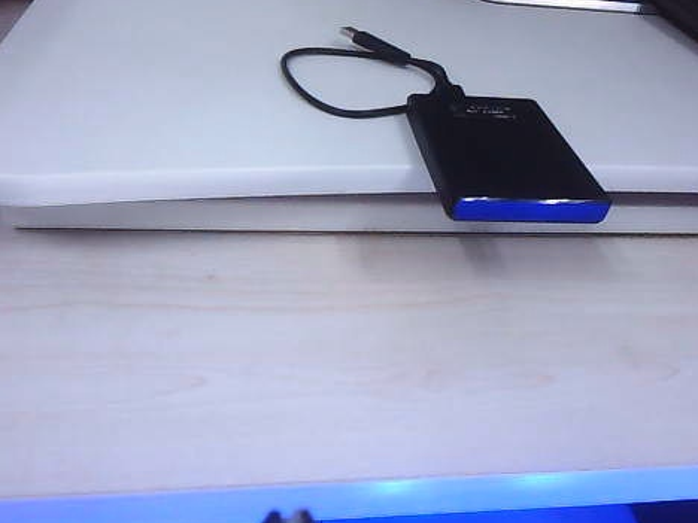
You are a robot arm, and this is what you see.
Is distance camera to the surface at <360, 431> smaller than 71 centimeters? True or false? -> True.
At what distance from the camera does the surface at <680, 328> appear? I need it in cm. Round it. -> About 37 centimeters.
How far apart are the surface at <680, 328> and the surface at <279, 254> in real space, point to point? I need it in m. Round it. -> About 0.22 meters.
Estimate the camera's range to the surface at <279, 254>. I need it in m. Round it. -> About 0.38 meters.
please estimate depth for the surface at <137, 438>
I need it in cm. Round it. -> About 28 centimeters.
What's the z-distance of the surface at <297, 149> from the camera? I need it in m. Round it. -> About 0.36 meters.
